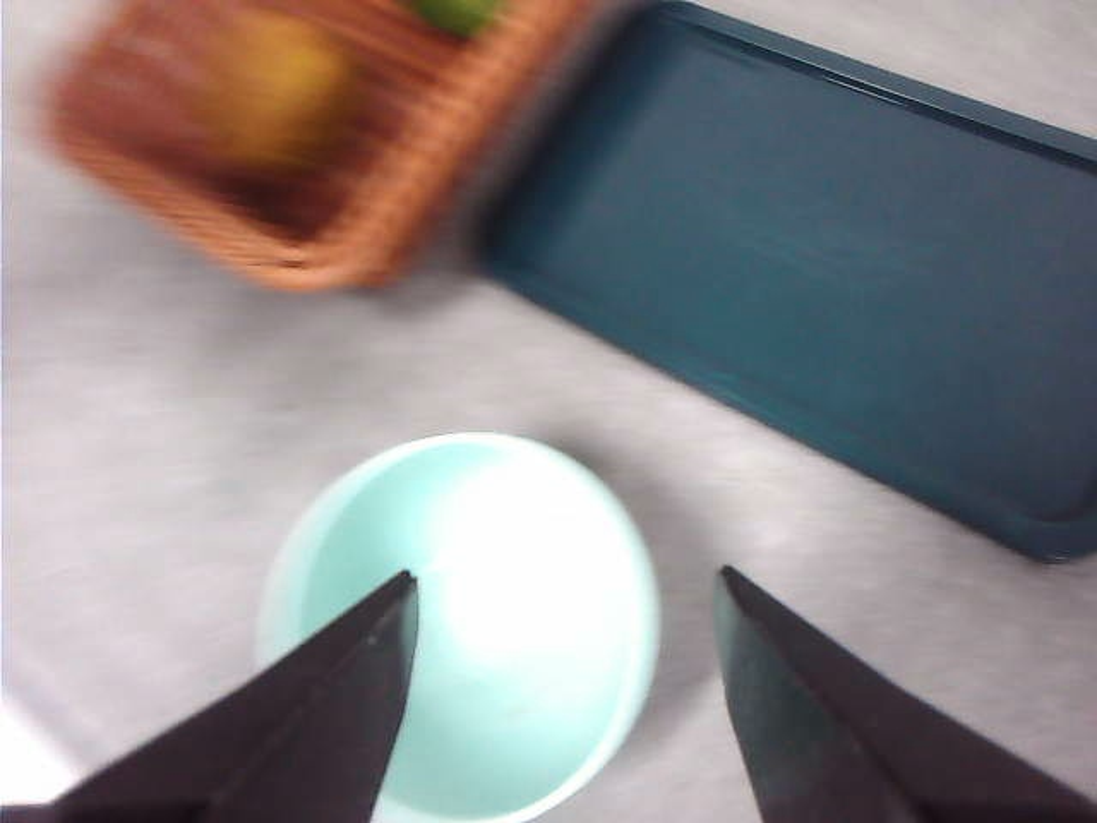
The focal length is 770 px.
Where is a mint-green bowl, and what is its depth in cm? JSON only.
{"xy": [460, 626], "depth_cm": 29.0}
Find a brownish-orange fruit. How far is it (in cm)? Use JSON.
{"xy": [276, 88], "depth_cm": 32.3}
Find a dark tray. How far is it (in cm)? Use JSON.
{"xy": [823, 258], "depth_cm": 30.9}
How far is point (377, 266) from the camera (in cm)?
31.8
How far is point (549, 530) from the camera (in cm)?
29.6
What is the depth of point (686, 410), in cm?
30.2
